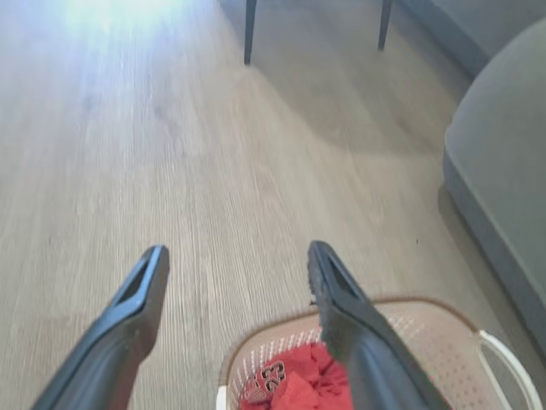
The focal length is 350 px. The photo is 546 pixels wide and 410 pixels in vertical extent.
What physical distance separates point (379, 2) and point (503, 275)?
40.65 inches

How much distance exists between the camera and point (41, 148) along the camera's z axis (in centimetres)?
72.6

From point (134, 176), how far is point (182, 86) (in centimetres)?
31.1

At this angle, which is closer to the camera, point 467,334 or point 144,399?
point 467,334

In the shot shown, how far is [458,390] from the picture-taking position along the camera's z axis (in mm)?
416

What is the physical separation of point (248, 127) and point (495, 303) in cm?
57.6

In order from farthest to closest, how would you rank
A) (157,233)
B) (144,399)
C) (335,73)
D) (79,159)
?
(335,73) → (79,159) → (157,233) → (144,399)

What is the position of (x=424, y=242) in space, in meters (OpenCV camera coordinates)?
(0.268, 0.066, 0.645)

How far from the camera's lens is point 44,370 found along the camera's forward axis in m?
0.466

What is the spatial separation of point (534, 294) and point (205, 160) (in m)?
0.587

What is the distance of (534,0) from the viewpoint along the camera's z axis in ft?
2.312

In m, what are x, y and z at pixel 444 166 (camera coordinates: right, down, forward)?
(0.297, -0.067, 0.631)

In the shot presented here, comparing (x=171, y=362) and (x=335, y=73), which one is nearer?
(x=171, y=362)

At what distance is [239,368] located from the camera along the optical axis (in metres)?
0.387

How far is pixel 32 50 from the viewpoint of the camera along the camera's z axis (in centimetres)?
94.6

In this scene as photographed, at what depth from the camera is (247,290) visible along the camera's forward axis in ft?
1.852

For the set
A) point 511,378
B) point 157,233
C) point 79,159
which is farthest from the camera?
point 79,159

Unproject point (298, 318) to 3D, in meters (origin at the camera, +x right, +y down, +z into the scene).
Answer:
(0.028, 0.128, 0.397)

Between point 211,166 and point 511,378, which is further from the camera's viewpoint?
point 211,166

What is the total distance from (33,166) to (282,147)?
1.728ft

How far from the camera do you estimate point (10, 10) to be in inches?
42.33

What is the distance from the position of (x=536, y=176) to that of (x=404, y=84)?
55.0 centimetres

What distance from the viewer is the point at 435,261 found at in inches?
24.52
